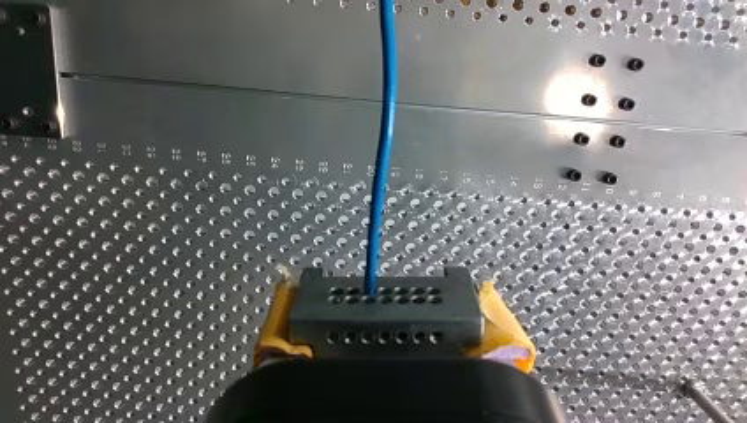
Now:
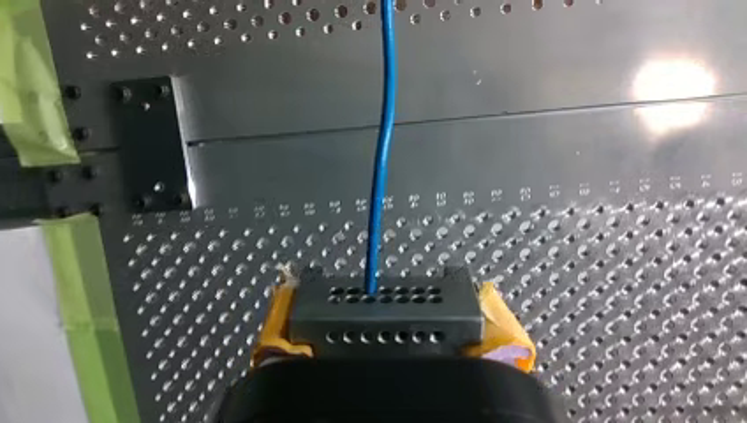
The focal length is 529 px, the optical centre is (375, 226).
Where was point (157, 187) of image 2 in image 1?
[25, 111]
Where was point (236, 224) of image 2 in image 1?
[106, 159]
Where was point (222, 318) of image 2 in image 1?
[82, 246]
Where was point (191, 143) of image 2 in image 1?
[65, 74]
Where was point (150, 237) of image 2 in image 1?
[14, 158]
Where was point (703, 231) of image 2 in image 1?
[509, 220]
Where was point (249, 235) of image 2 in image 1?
[115, 170]
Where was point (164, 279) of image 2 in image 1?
[27, 201]
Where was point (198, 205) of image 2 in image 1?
[66, 135]
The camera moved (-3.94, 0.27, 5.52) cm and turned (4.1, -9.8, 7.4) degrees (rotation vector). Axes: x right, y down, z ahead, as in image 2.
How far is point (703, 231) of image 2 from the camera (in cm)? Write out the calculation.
In image 1: (509, 220)
Lens distortion: small
Corrected for the turn = (509, 220) rotated by (-4.1, 9.8, -7.4) degrees = (611, 234)
Parallax in x = 611 - 703 = -92 px
Pixels from centre = 611 - 375 = 236 px
Depth = (focal length * move right - pixels from centre * move ahead) / parallax = (529 * (-3.94) - 236 * 5.52) / (-92) = (-2084.26 - 1302.72) / (-92) = -3386.98 / (-92) = 36.8 cm
